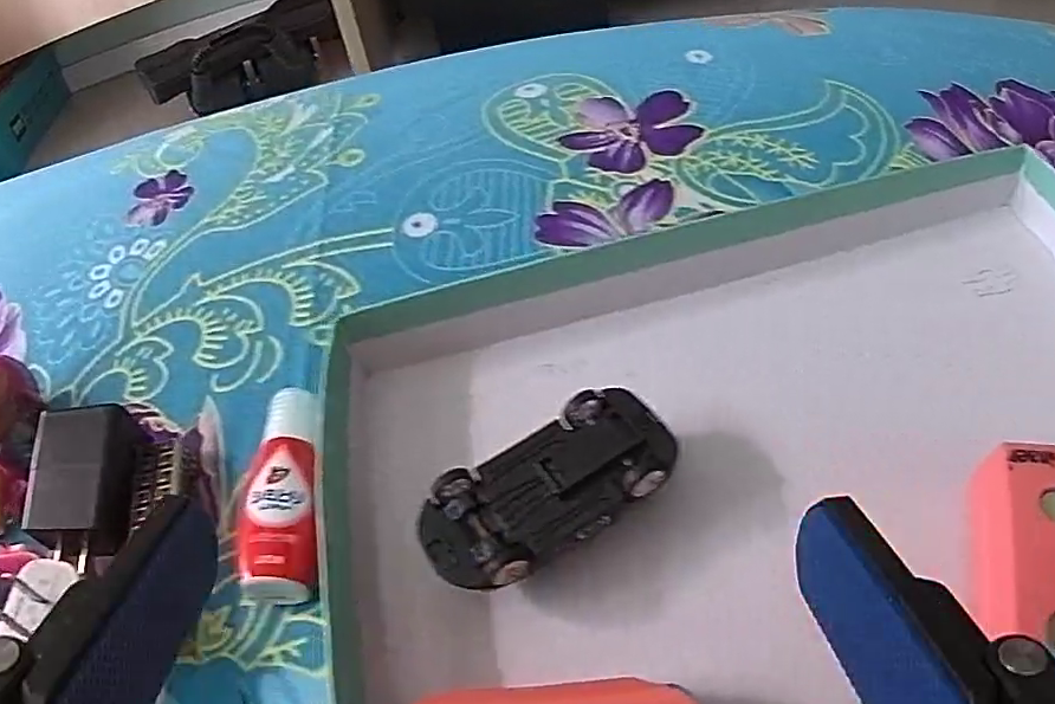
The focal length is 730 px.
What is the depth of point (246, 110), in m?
0.407
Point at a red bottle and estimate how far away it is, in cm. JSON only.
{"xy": [278, 551], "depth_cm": 20.1}
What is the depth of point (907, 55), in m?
0.340
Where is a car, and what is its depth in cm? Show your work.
Position in the image: (494, 520)
Edges: (428, 558), (661, 421)
Apparent span = sqrt((661 - 428)^2 + (558 - 421)^2) = 270 px
Actual span: about 7.5 cm
Depth = focal length * actual span / apparent span = 730 * 7.5 / 270 = 20.3 cm
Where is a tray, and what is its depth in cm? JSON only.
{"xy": [862, 337], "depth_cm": 23.2}
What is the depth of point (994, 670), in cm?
6.1
